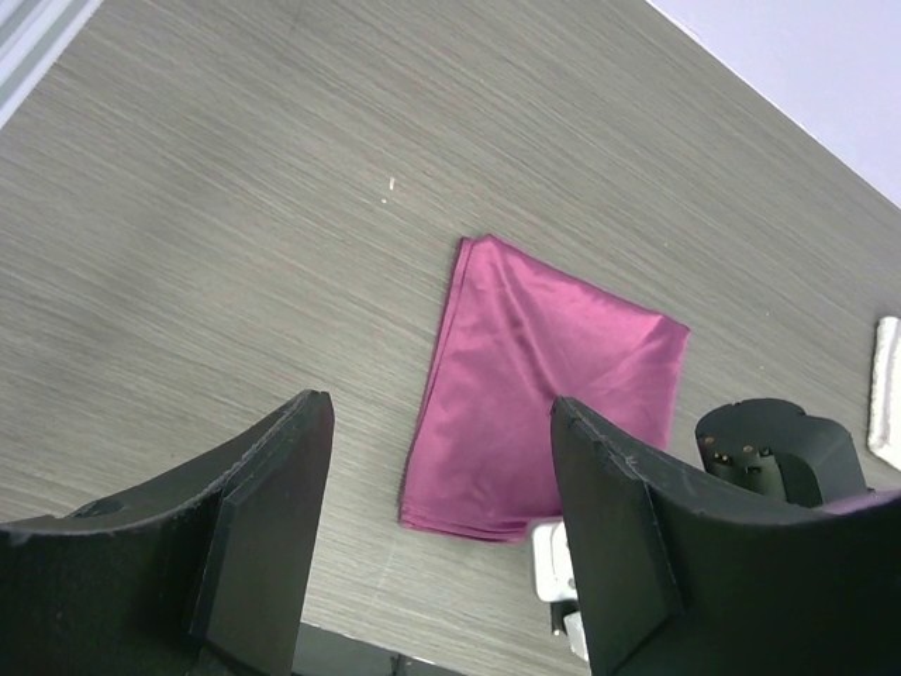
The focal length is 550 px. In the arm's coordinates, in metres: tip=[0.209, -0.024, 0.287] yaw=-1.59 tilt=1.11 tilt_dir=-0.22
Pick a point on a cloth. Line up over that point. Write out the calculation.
Cloth: pixel (530, 334)
Spot straight below the gripper: (301, 435)
Offset right in the picture ≈ 0.190 m
Offset up in the picture ≈ 0.089 m
Picture right, in the arm's axes = (cos(yaw), sin(yaw)) = (cos(-1.59), sin(-1.59)) = (-0.019, -1.000)
Picture up, in the arm's axes = (-sin(yaw), cos(yaw)) = (1.000, -0.019)
Move = offset right × picture right + offset up × picture up = 0.190 × (-0.019, -1.000) + 0.089 × (1.000, -0.019) = (0.085, -0.192) m
New position = tip + move = (0.209, -0.024) + (0.085, -0.192) = (0.294, -0.216) m
Length of the move = √(0.085² + (-0.192)²) = 0.210 m
Already lined up (within 0.02 m)? 0.210 ≥ 0.02, so no
